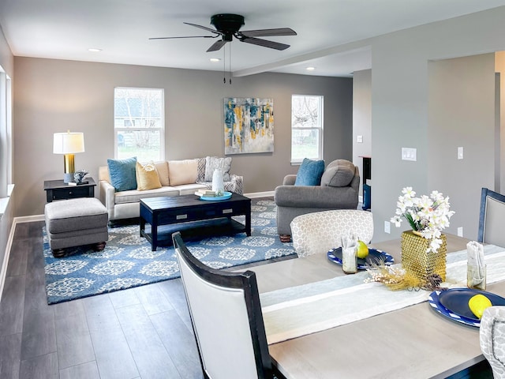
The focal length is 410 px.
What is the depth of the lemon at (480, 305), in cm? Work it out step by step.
Endpoints: (486, 296), (472, 313)
Physical size: about 7.2 cm
Size in pixels = sqrt((486 - 472)^2 + (313 - 296)^2) = 22 px
Distance from the camera = focal length * physical size / size in pixels = 410 * 7.2 / 22 = 134.2 cm
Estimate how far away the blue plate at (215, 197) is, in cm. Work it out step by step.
Endpoints: (199, 199), (232, 194)
Physical size: about 41.2 cm
Size in pixels = sqrt((232 - 199)^2 + (199 - 194)^2) = 33 px
Distance from the camera = focal length * physical size / size in pixels = 410 * 41.2 / 33 = 511.9 cm
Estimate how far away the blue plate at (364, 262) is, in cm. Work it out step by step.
Endpoints: (327, 258), (394, 259)
Physical size: about 31.3 cm
Size in pixels = sqrt((394 - 327)^2 + (259 - 258)^2) = 67 px
Distance from the camera = focal length * physical size / size in pixels = 410 * 31.3 / 67 = 191.5 cm
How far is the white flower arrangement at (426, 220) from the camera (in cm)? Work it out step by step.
Endpoints: (448, 197), (426, 252)
Physical size: about 23.3 cm
Size in pixels = sqrt((448 - 426)^2 + (252 - 197)^2) = 59 px
Distance from the camera = focal length * physical size / size in pixels = 410 * 23.3 / 59 = 161.9 cm
